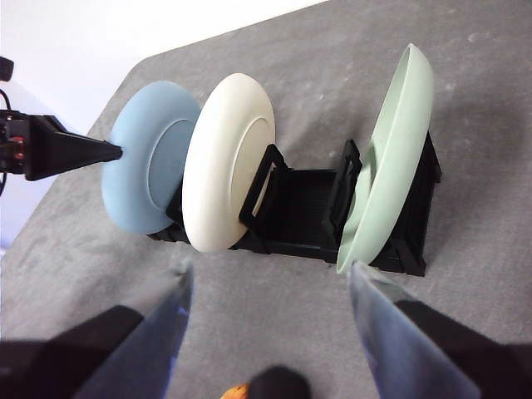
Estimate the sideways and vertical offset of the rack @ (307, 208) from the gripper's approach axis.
4.3 cm to the right, then 10.5 cm down.

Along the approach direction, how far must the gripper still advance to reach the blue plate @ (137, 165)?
29.1 cm.

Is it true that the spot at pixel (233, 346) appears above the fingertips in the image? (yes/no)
No.

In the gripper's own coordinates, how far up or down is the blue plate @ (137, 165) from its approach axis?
4.6 cm down.

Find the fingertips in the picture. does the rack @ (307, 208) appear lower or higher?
Higher.

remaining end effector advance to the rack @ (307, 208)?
30.8 cm.

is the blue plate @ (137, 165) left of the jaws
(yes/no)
Yes.

